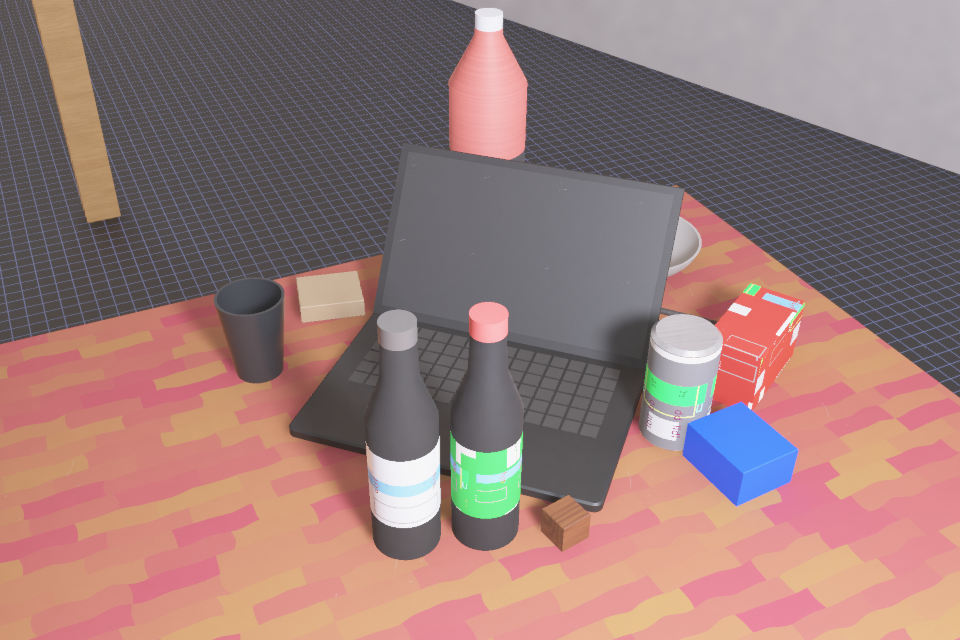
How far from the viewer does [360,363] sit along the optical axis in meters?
1.079

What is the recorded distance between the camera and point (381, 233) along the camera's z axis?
110.17 inches

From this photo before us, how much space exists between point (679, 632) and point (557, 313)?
0.389 meters

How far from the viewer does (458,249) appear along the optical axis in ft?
3.703

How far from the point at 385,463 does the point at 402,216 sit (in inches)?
15.87

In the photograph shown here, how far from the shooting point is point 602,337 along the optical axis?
108.8 centimetres

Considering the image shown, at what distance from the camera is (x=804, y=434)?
1.014m

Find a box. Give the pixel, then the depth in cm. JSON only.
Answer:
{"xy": [739, 453], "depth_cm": 92.8}

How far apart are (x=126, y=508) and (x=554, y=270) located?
491 millimetres

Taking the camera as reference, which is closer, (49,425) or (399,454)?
(399,454)

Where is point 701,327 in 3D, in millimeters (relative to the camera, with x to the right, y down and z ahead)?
(206, 7, 951)

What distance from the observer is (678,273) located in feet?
4.109

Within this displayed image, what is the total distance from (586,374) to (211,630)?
45.5cm

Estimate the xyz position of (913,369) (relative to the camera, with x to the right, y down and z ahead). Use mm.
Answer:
(467, 53, 1101)

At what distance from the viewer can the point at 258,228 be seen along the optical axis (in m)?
2.814

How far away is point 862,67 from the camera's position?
320.1 cm

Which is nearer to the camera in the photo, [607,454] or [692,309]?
[607,454]

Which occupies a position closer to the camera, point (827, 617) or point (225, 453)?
point (827, 617)
